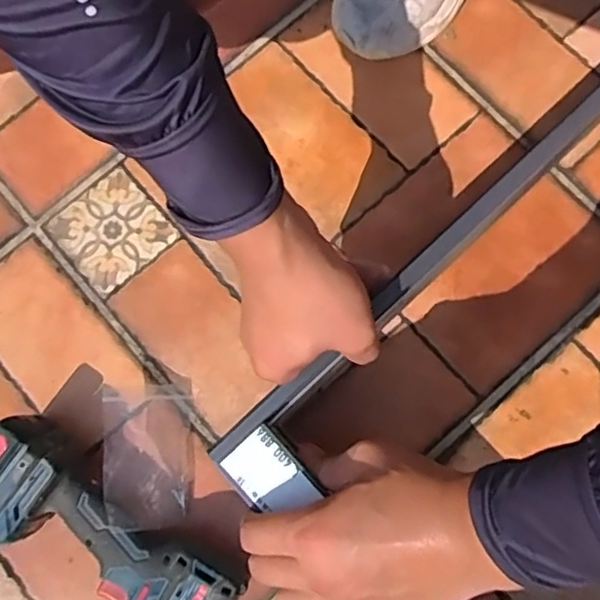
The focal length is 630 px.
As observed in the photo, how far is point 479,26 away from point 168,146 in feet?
1.48

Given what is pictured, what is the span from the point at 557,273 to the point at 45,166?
0.48 metres

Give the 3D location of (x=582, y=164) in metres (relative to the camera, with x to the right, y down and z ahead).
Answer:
(0.263, -0.126, 0.586)

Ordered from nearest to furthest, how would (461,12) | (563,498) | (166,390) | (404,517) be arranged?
(563,498) < (404,517) < (166,390) < (461,12)

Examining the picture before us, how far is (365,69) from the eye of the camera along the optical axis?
0.60 metres

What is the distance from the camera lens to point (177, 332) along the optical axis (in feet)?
1.86

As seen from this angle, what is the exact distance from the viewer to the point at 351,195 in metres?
0.58

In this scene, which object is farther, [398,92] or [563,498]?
[398,92]

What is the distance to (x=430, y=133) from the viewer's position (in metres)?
0.59

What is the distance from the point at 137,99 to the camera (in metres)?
0.26

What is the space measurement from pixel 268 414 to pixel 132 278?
23.4 centimetres

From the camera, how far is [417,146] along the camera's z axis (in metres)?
0.59

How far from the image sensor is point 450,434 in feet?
1.77

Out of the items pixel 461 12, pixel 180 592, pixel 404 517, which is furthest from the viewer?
pixel 461 12

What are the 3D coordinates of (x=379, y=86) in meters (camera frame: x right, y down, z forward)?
(0.076, -0.204, 0.602)

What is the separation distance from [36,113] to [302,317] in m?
0.41

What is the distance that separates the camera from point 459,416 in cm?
54.3

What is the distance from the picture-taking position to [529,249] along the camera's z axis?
567 millimetres

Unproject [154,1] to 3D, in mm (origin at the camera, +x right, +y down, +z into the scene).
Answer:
(-58, -118, 250)

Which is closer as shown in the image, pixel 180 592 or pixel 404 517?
pixel 404 517

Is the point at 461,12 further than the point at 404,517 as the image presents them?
Yes

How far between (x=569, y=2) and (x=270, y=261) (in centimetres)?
48.1

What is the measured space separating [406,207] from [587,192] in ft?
0.55
